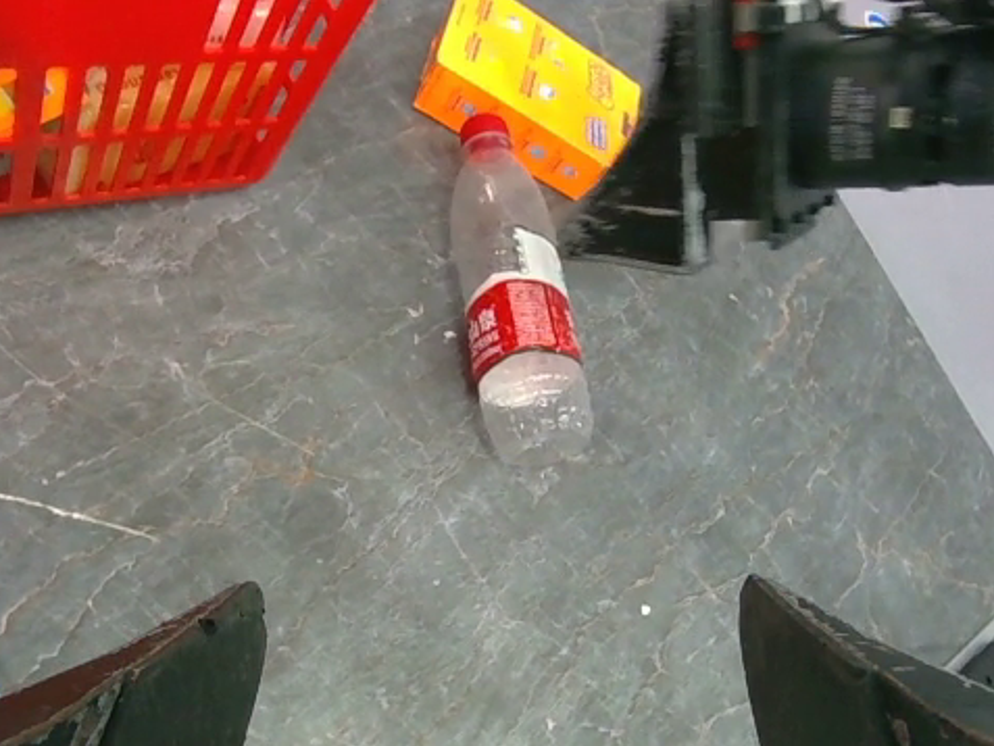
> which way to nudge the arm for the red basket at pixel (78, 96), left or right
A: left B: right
A
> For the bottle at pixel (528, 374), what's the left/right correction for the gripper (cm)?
1.2 centimetres to the right
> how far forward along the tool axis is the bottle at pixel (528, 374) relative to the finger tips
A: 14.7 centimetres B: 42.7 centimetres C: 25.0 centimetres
C
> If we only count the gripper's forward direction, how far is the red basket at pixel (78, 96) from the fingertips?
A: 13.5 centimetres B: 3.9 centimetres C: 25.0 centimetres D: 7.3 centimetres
C
